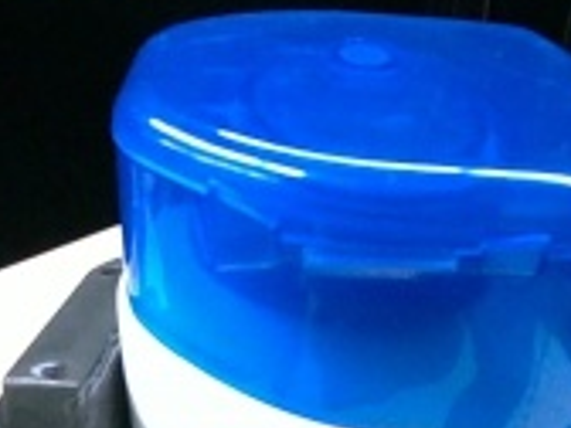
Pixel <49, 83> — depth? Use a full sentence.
The z-distance from the camera to pixel <49, 83> is 0.901 metres.
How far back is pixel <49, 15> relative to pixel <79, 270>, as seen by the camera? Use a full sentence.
Pixel <49, 15> is farther from the camera than pixel <79, 270> by 0.405 metres.
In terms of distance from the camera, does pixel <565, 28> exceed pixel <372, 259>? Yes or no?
yes
